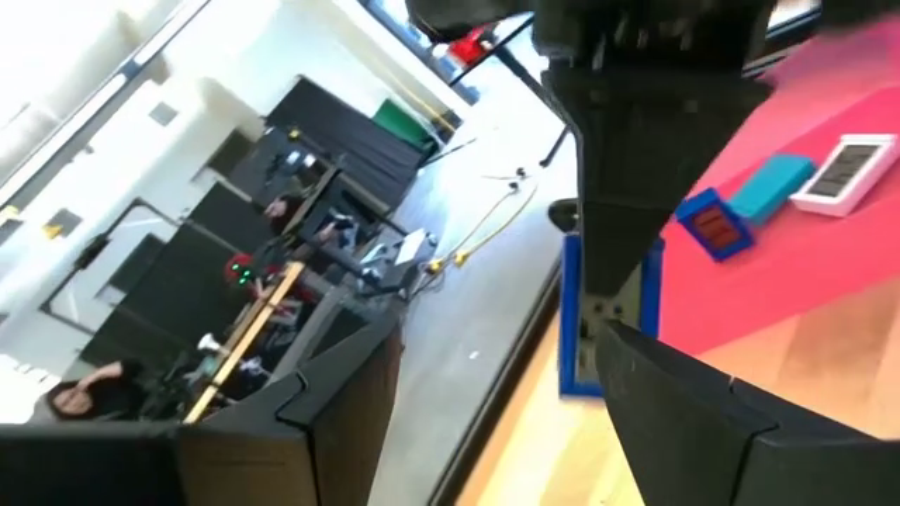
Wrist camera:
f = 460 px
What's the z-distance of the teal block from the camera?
359 mm

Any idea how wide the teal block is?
33 mm

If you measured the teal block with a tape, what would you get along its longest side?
64 mm

